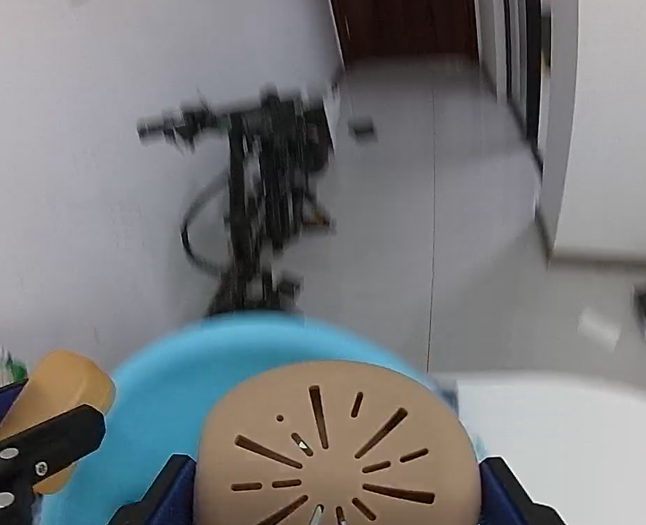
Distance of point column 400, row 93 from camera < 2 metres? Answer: No
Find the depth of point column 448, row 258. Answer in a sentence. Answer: Along the camera's viewing axis, point column 448, row 258 is 1.59 metres out.
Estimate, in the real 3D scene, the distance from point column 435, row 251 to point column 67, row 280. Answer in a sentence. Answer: The segment joining point column 435, row 251 and point column 67, row 280 has a length of 1.28 metres.
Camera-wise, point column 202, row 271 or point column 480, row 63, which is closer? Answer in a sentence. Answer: Of the two, point column 202, row 271 and point column 480, row 63, the one nearest the camera is point column 202, row 271.
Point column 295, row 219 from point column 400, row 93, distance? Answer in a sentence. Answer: The straight-line distance between point column 295, row 219 and point column 400, row 93 is 1.84 metres.
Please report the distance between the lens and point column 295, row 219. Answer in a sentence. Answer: The estimated depth of point column 295, row 219 from the camera is 1.70 metres.
